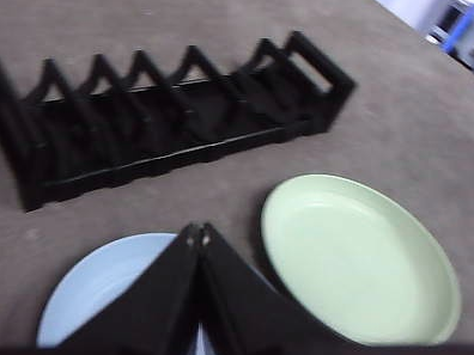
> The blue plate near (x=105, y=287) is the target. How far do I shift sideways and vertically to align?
left by 72 mm, down by 192 mm
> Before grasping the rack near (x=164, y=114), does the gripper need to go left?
yes
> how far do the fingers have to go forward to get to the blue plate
243 mm
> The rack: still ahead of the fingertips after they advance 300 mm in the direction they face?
yes
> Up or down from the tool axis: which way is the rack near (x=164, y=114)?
down
